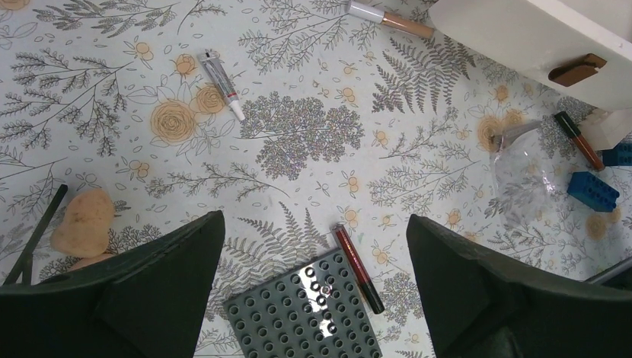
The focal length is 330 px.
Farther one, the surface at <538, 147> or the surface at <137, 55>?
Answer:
The surface at <538, 147> sits farther back.
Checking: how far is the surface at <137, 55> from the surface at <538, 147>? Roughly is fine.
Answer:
Best guess: 48 centimetres.
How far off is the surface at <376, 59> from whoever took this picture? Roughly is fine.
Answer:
Depth: 37 centimetres.
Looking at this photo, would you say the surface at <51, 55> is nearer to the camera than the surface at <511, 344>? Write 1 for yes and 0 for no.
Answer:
0
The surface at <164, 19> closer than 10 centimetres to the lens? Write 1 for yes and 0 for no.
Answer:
0
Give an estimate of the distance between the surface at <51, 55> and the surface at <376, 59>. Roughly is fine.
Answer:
Looks like 31 centimetres.
